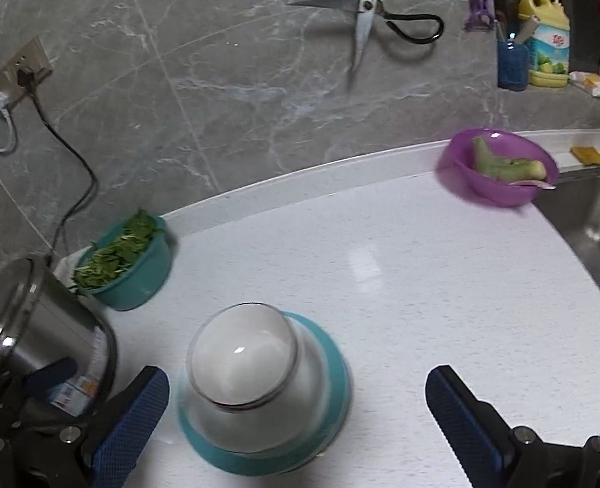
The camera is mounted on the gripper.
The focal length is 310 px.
**Question:** Determine the distance from the teal plate seen at column 336, row 384 to the steel pot seen at column 40, row 333.
**Answer:** 36.6 centimetres

**Question:** Please report the distance between the lens and the teal plate seen at column 336, row 384.
**Answer:** 31.0 centimetres

**Question:** What's the z-distance of the steel pot seen at column 40, row 333 from the camera?
**Answer:** 27.5 centimetres

**Question:** Is it more than 28 centimetres from the camera to the point at column 108, row 239? Return a boolean.
**Answer:** true

**Question:** Is the point at column 415, row 367 nearer the camera than the point at column 123, row 117 is? Return a boolean.
**Answer:** true

**Question:** Who's farther from the camera here, the point at column 426, row 314 or the point at column 453, row 439?
**Answer:** the point at column 426, row 314

